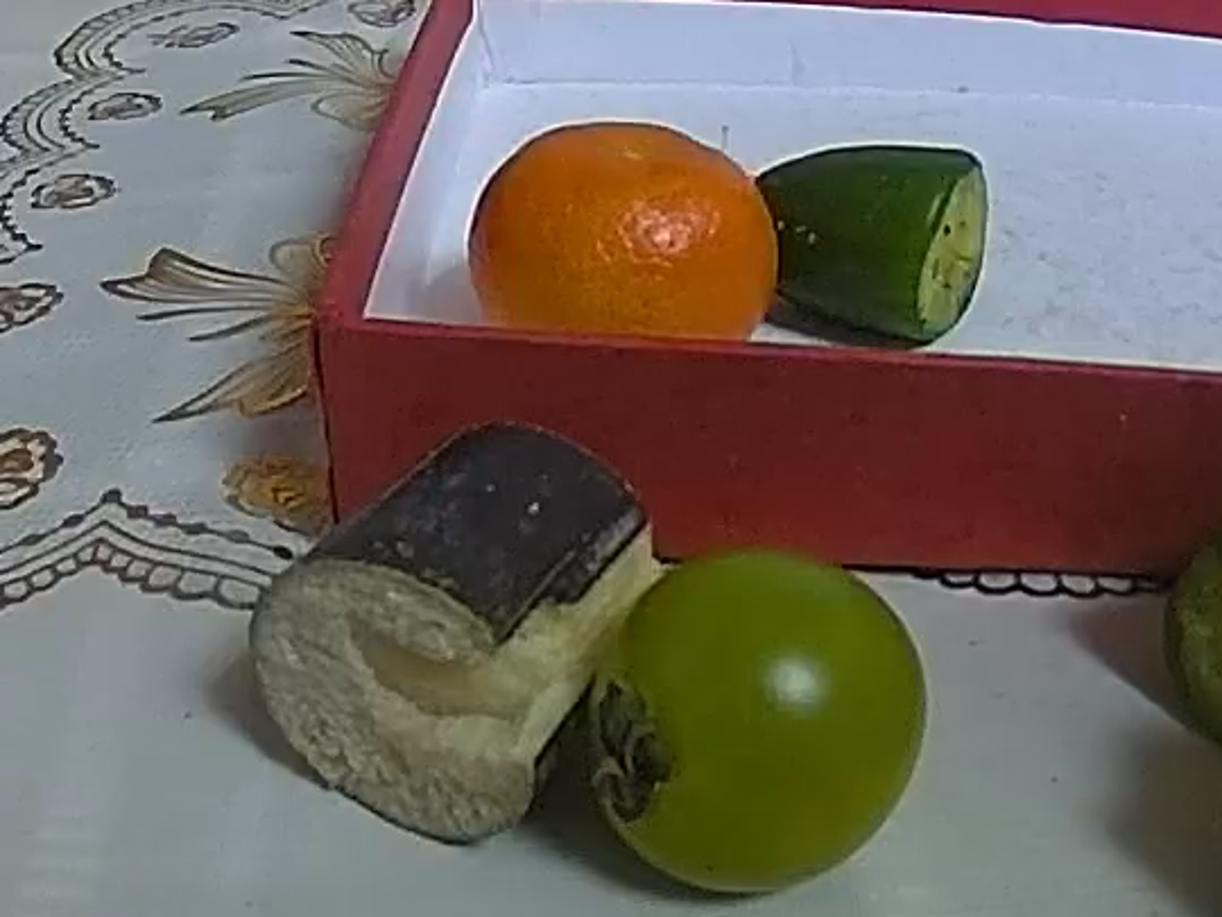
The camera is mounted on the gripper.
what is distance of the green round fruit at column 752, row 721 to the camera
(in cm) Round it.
16 cm from the camera.
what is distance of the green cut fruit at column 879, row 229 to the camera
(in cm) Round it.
24 cm from the camera.
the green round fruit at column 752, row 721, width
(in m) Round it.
Somewhere near 0.03 m.
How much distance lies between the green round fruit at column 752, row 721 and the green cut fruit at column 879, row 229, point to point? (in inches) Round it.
About 4 in apart.
